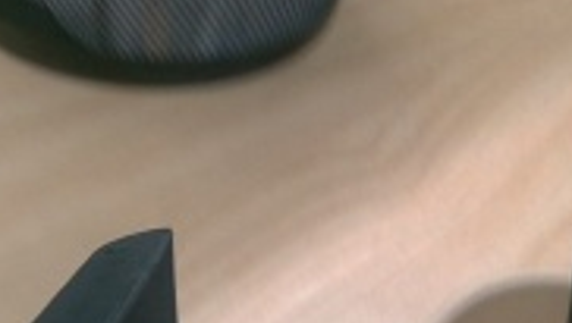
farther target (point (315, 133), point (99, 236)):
Point (315, 133).
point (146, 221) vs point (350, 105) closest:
Point (146, 221).
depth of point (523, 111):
317 mm.
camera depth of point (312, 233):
249 mm.
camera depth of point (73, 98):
283 mm.
